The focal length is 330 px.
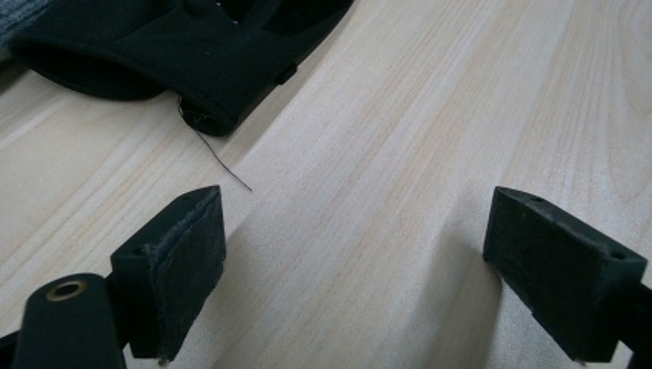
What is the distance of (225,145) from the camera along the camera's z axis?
12.3cm

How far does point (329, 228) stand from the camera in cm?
10.9

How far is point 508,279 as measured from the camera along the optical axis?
8.4 centimetres

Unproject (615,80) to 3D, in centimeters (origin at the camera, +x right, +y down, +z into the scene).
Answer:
(12.4, -4.5, 14.2)

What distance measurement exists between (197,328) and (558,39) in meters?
0.191

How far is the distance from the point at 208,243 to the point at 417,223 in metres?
0.066

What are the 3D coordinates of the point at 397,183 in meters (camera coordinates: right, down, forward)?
(0.025, 0.000, 0.117)

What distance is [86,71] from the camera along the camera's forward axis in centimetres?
12.0

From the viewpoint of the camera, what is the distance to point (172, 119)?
0.421 feet

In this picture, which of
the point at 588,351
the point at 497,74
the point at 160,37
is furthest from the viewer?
the point at 497,74

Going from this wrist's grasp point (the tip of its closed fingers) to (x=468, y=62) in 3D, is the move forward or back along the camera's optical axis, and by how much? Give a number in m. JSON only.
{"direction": "forward", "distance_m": 0.033}

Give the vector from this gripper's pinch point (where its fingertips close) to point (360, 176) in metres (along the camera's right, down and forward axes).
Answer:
(0.003, -0.011, 0.005)

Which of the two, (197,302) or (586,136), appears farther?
(586,136)

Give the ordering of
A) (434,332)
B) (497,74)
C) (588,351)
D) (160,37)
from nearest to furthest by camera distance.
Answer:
(588,351) → (434,332) → (160,37) → (497,74)

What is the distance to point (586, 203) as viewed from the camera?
0.115m

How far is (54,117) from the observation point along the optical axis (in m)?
0.128

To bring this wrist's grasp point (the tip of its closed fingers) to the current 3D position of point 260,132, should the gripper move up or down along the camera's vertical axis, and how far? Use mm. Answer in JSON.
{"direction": "up", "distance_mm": 27}

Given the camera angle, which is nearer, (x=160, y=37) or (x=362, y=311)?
(x=362, y=311)

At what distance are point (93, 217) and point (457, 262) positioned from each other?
119mm

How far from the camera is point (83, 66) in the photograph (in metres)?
0.119

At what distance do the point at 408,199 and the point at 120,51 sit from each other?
0.107 metres

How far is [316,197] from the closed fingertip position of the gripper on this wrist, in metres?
0.013

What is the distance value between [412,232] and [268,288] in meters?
0.049

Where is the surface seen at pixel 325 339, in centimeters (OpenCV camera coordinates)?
(0.0, 4.3, 9.4)

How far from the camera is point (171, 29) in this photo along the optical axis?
0.408ft

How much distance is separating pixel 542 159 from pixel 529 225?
62mm

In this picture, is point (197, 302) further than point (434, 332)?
No
